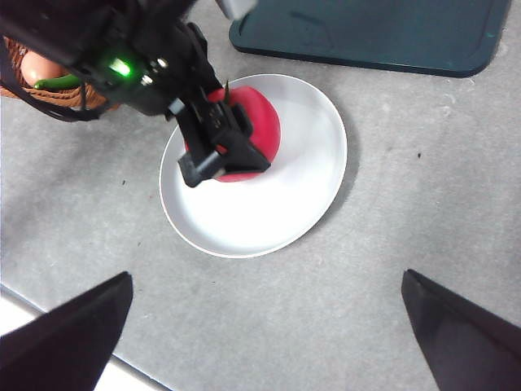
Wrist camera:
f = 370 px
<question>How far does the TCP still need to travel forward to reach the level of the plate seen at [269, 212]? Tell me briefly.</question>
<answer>20.0 cm or so.</answer>
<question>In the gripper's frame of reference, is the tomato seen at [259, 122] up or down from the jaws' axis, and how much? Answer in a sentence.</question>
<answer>The tomato seen at [259, 122] is 1.8 cm up.</answer>
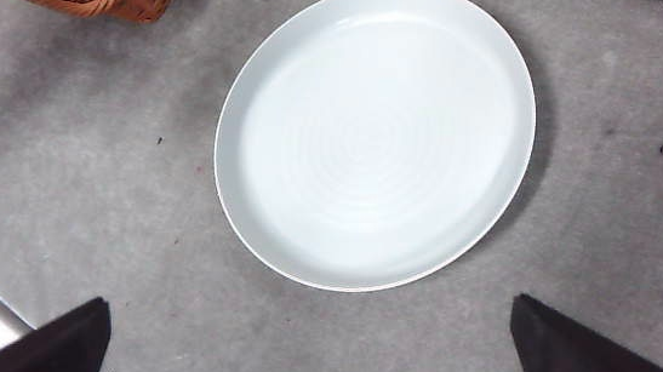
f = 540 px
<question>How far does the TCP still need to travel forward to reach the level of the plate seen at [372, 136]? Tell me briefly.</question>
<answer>20.5 cm or so.</answer>
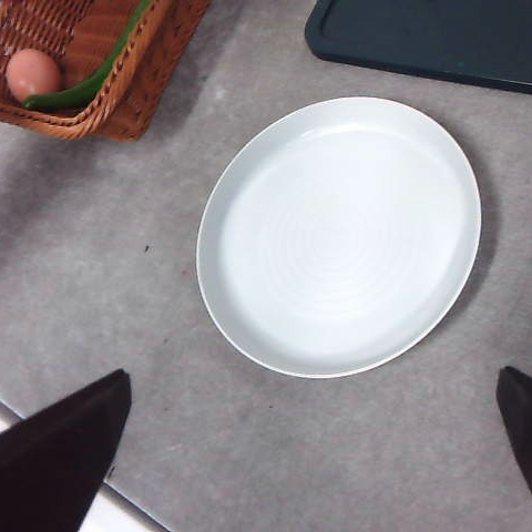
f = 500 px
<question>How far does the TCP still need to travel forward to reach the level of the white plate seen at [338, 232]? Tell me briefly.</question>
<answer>20.8 cm or so.</answer>
